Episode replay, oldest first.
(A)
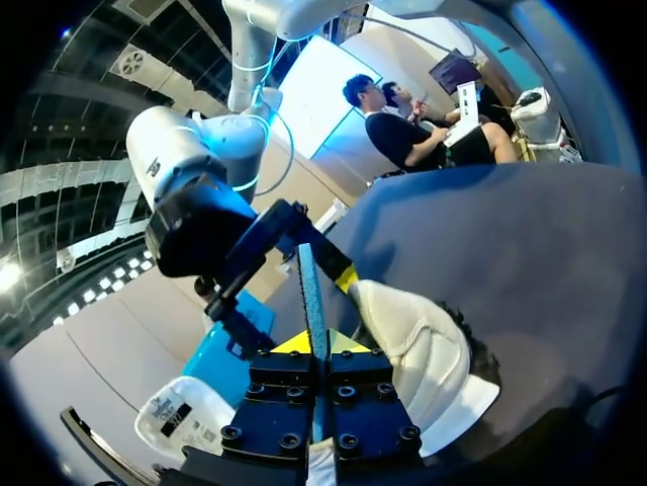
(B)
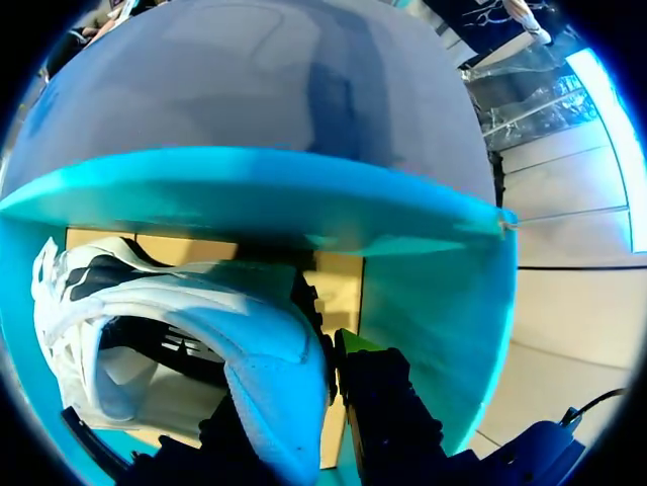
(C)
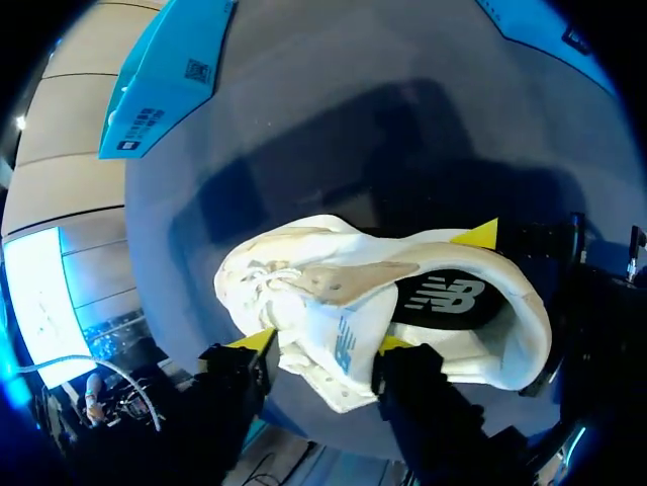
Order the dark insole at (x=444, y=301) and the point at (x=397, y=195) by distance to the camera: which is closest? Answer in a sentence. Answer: Between the dark insole at (x=444, y=301) and the point at (x=397, y=195), the one closer to the camera is the dark insole at (x=444, y=301).
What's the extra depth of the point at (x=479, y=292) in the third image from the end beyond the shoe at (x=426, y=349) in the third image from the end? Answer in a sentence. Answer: Measured from the camera, the point at (x=479, y=292) in the third image from the end sits behind the shoe at (x=426, y=349) in the third image from the end by 7.5 cm.
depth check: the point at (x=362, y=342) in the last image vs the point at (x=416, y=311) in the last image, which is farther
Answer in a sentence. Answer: Comparing the point at (x=416, y=311) in the last image and the point at (x=362, y=342) in the last image, the more distant object is the point at (x=416, y=311) in the last image.
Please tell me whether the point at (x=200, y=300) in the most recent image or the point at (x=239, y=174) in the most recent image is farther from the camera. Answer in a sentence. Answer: Measured from the camera, the farther of the point at (x=200, y=300) in the most recent image and the point at (x=239, y=174) in the most recent image is the point at (x=200, y=300) in the most recent image.
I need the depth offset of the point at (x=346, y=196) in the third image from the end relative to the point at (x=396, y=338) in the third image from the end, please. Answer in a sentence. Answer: Behind the point at (x=396, y=338) in the third image from the end, at a greater camera distance, sits the point at (x=346, y=196) in the third image from the end, by 216.9 cm.
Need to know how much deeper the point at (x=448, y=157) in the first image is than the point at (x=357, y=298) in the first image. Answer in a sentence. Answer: The point at (x=448, y=157) in the first image is more remote from the camera than the point at (x=357, y=298) in the first image by 81.5 cm.
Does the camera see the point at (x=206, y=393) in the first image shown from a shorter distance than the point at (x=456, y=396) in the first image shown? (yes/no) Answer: No.
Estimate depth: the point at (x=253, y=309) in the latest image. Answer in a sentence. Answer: From the lens, the point at (x=253, y=309) in the latest image is about 15.0 cm away.
